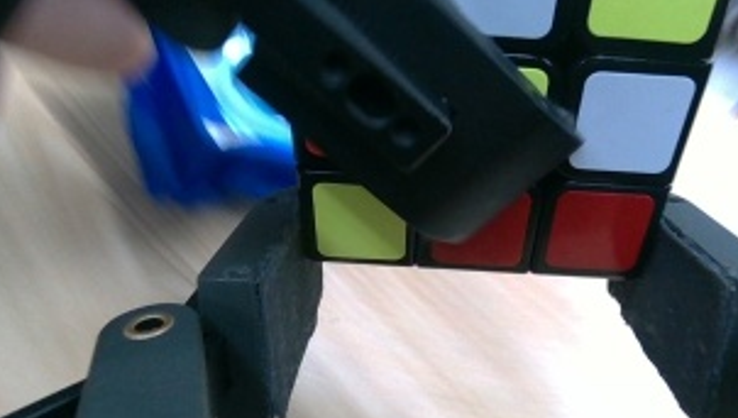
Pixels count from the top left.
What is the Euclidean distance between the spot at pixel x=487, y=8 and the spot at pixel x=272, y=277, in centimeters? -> 4.4 cm.
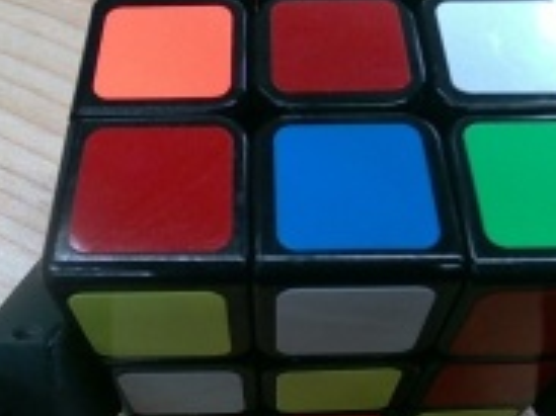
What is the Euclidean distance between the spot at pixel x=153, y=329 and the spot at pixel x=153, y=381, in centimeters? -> 1.2 cm.
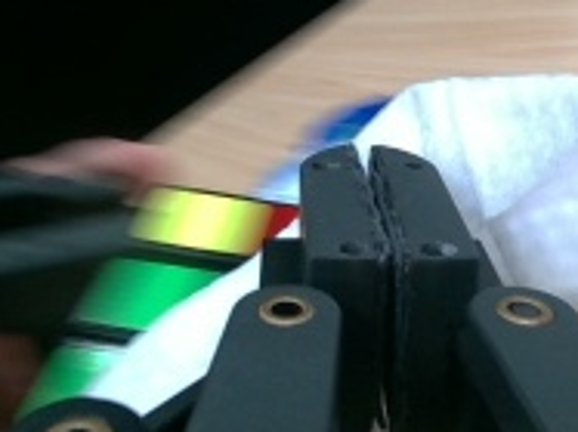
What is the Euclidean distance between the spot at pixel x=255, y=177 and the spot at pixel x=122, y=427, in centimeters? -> 39.4 cm.
